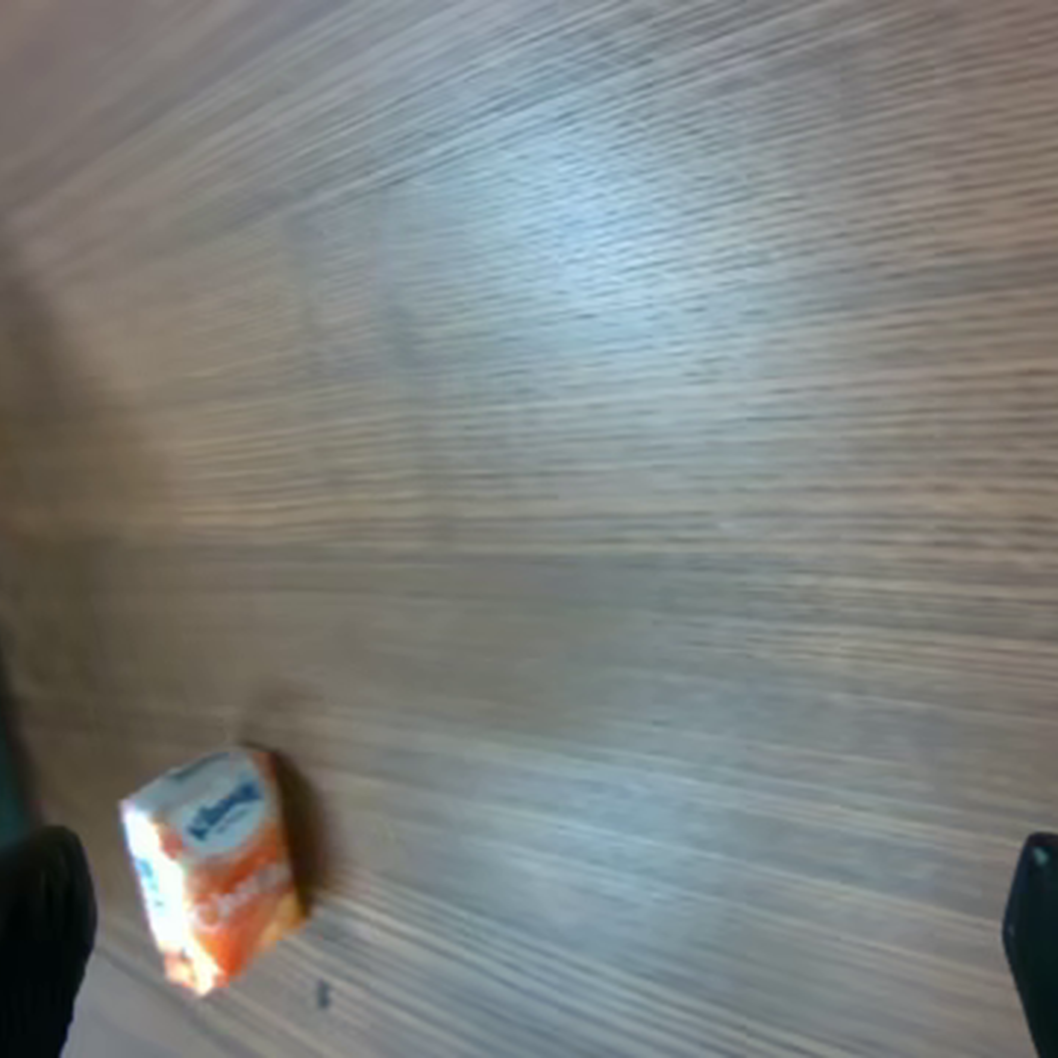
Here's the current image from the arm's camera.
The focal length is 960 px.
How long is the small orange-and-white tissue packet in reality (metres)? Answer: 0.075
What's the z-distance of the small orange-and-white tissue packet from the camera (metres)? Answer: 0.325
